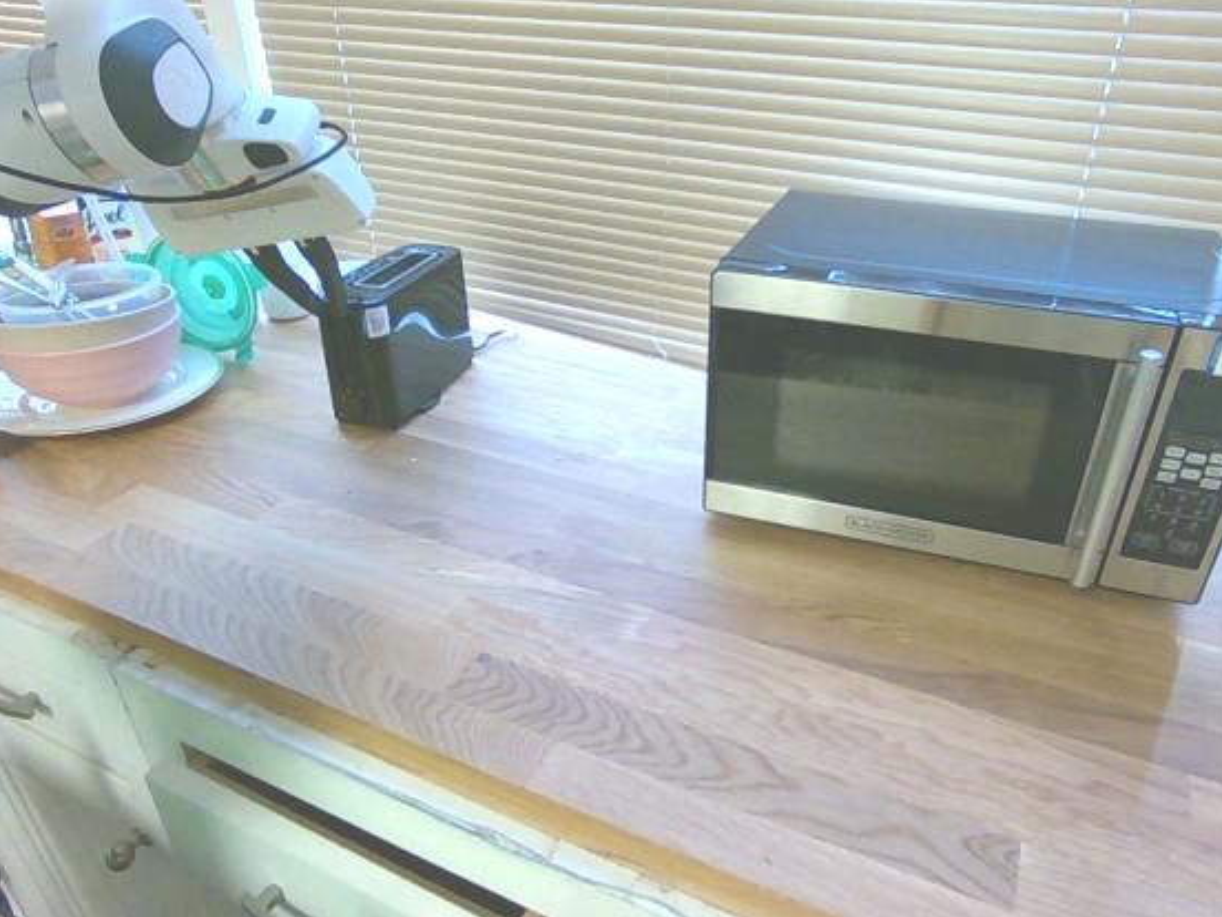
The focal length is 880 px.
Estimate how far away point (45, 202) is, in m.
0.617
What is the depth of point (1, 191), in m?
0.595
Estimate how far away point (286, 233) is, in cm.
77.3
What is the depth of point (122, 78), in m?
0.560
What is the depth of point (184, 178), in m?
0.702
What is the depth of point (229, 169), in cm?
69.7
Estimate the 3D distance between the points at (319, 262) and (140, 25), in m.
0.249
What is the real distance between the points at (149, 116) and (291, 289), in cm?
26.8
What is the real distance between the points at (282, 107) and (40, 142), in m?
0.185
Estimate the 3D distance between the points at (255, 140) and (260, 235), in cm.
11.2
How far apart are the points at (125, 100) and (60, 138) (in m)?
0.051
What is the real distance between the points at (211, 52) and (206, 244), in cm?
17.8
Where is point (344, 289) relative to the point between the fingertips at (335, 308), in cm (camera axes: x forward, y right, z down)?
-3.3, 2.1, -1.3
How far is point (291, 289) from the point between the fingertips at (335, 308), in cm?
4.6
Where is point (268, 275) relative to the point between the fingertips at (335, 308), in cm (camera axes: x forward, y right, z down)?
-4.5, -4.5, -2.3
